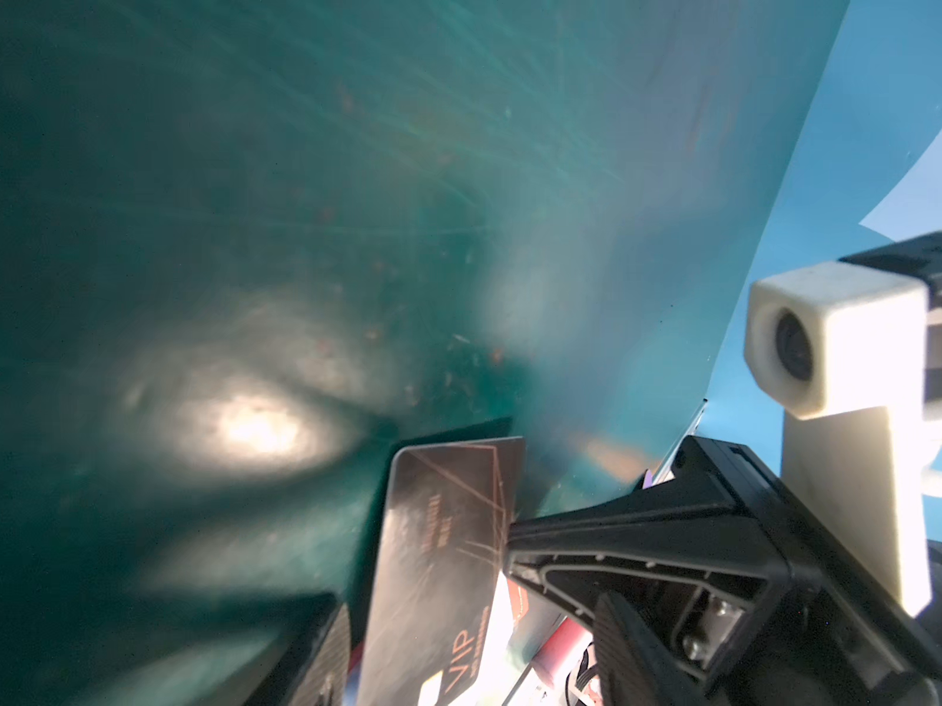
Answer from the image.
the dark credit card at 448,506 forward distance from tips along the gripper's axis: 1.9 centimeters.
